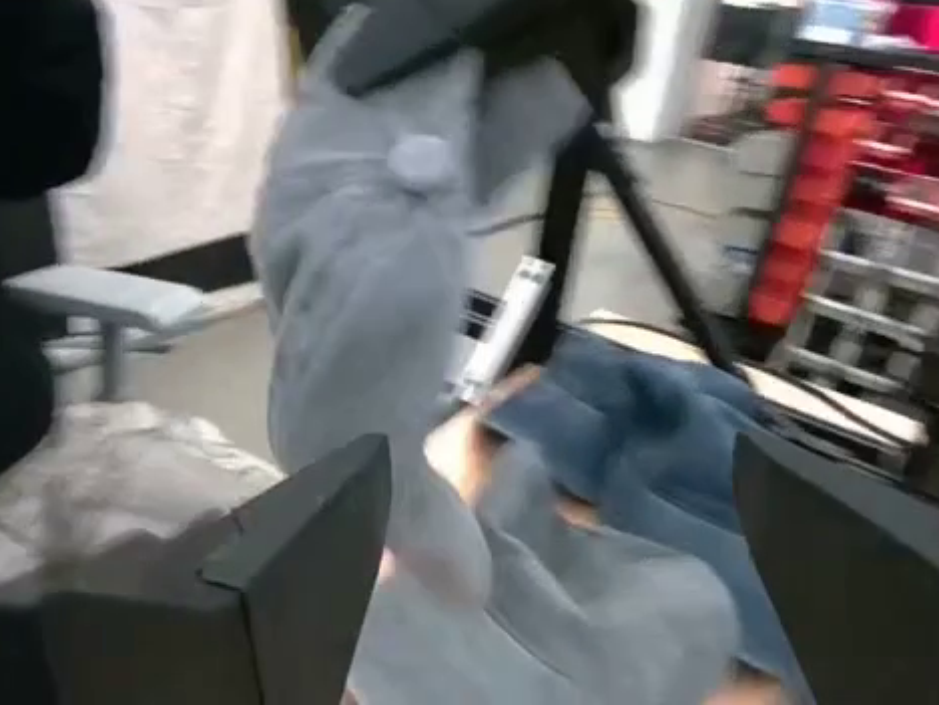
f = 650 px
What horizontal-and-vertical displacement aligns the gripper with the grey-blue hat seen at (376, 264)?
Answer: 38 mm to the left and 20 mm up, then it's aligned.
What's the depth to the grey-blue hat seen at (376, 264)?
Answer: Roughly 152 mm from the viewpoint.
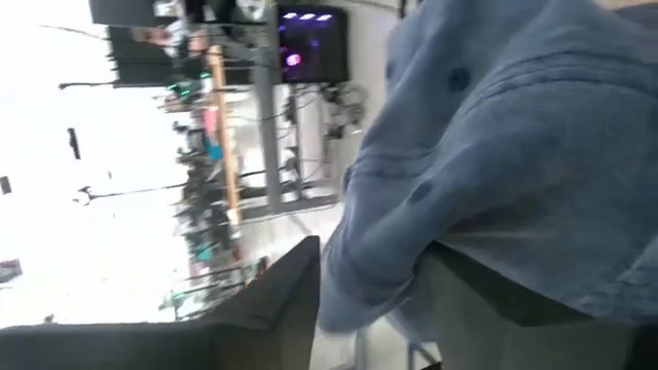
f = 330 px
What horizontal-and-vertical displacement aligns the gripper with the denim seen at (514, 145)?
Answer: 44 mm to the right and 34 mm up, then it's aligned.
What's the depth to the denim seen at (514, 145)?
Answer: Roughly 99 mm from the viewpoint.
